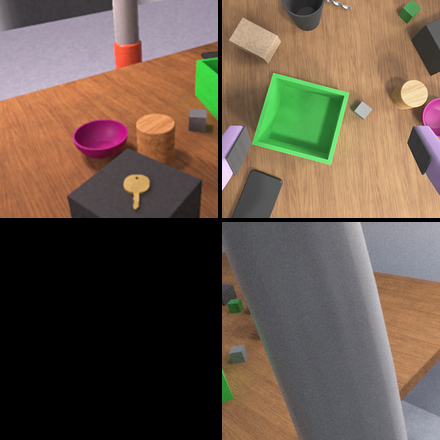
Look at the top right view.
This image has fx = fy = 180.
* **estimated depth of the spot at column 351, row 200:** 41.4 cm
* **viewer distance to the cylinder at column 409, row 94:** 37.9 cm
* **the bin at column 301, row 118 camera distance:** 42.6 cm
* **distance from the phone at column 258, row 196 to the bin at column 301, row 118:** 19.3 cm
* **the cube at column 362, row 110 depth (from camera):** 40.4 cm
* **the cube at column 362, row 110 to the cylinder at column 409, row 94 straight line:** 10.3 cm
